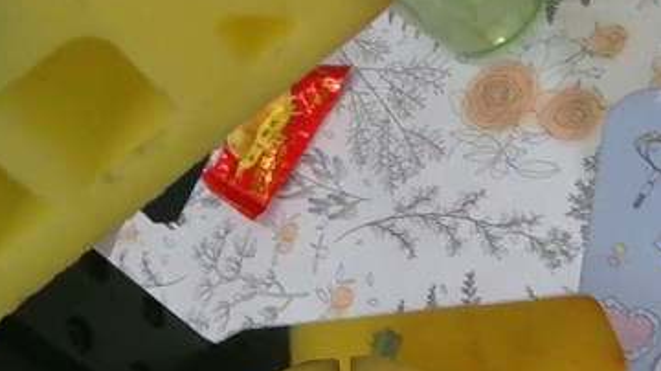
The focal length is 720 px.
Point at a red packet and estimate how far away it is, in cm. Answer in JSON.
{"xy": [259, 157], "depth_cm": 42.9}
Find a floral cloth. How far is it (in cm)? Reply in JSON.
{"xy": [443, 188], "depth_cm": 35.8}
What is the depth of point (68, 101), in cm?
5.5
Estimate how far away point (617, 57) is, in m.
0.33
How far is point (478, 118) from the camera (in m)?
0.36
